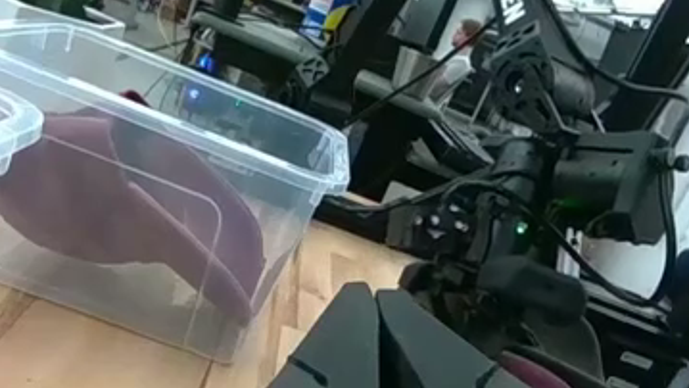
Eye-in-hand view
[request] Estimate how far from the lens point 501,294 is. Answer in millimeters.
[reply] About 445 mm from the camera.
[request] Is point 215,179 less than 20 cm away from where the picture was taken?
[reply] No.
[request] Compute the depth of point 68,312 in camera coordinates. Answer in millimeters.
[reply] Estimated at 430 mm.
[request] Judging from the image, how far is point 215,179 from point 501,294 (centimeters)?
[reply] My estimate is 21.7 cm.
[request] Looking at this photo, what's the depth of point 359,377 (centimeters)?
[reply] Roughly 7.2 cm.
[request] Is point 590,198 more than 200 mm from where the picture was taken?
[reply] Yes.
